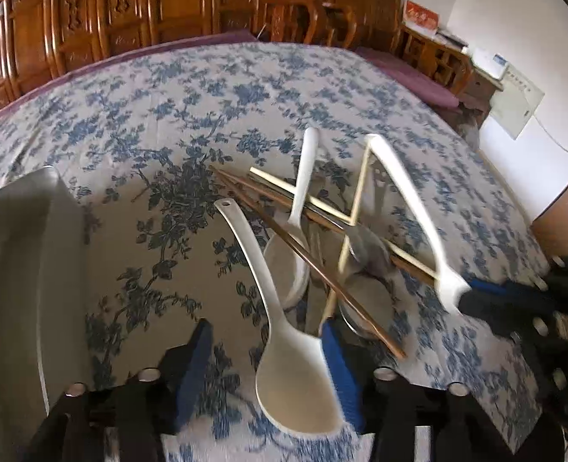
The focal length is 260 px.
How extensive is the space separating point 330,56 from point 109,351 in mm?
646

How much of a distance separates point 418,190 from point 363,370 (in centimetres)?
23.4

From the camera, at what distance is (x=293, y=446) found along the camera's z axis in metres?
0.112

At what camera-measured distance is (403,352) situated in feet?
0.465

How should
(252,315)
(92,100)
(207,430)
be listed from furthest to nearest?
(92,100) > (252,315) > (207,430)

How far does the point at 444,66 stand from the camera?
3.049 ft

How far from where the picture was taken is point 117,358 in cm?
12.4

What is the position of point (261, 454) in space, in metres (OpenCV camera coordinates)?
(-0.010, 0.124, 0.107)

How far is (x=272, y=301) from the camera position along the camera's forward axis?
0.148 metres

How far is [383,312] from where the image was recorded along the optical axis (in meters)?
0.164

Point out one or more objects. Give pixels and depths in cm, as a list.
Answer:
- glossy white rice spoon (294, 391): 11.9 cm
- dull metal spoon (370, 250): 18.4 cm
- slim white plastic spoon (422, 213): 14.2 cm
- table (166, 110): 27.8 cm

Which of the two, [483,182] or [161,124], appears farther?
[483,182]

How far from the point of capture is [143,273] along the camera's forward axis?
15.9cm

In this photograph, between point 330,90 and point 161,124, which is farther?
point 330,90

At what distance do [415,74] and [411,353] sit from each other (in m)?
1.192

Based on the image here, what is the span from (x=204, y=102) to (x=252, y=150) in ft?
0.397

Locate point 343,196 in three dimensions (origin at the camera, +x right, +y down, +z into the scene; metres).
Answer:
(0.053, -0.032, 0.229)

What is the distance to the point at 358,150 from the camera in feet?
0.903
